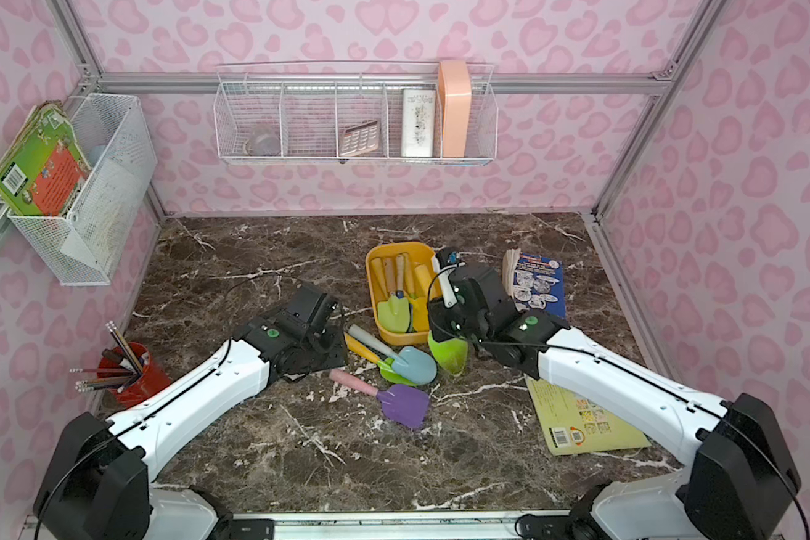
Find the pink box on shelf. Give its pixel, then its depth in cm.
(455, 90), 82.8 cm
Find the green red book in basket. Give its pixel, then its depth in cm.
(44, 169), 73.5 cm
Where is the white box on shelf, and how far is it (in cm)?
(418, 105), 93.7 cm
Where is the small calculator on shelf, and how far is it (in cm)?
(364, 137), 95.5 cm
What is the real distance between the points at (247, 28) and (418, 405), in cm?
81.2
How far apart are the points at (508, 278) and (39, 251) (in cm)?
92.3
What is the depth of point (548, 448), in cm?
84.8
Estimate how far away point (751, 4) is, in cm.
80.3
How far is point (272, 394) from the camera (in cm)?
92.1
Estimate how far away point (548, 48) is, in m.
0.95
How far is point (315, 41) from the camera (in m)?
0.93
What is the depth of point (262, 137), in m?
0.95
